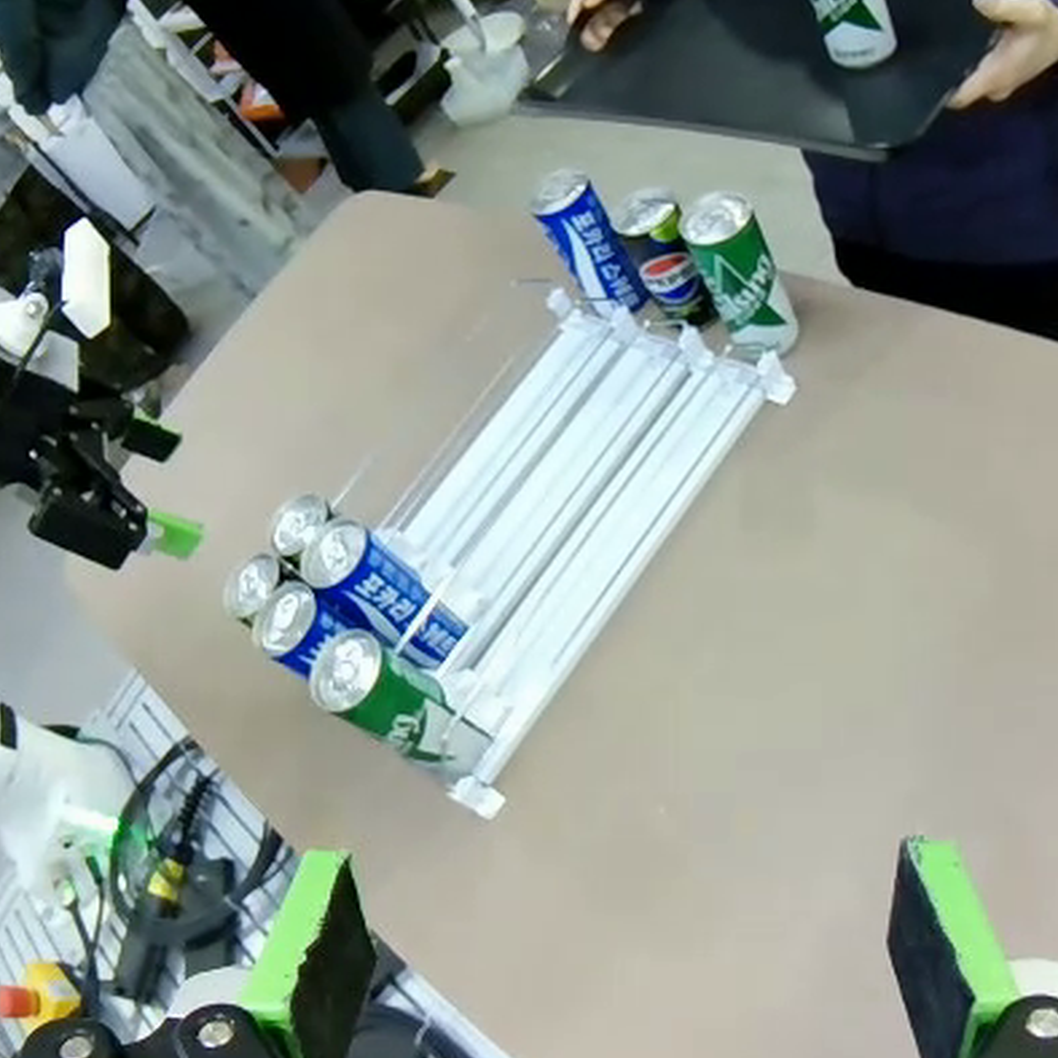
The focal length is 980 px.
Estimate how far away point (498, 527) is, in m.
0.75
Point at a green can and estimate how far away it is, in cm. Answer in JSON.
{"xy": [361, 683], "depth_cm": 54.5}
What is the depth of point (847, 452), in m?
0.67
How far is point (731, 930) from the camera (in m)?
0.54
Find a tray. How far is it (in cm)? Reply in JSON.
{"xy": [723, 52], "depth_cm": 69.3}
